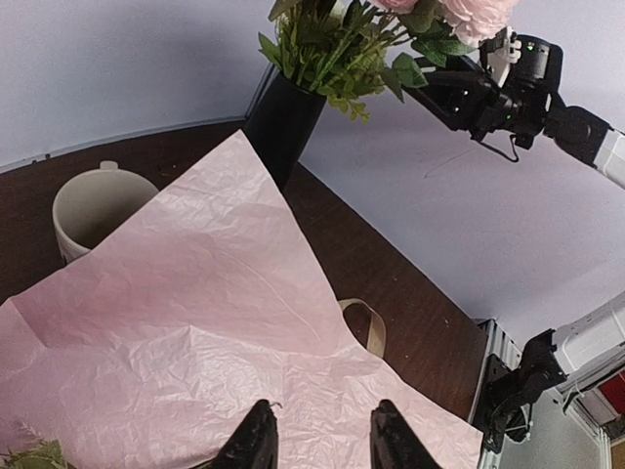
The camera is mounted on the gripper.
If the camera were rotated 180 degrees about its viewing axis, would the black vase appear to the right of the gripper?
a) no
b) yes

b

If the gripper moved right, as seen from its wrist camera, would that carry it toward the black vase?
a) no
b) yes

a

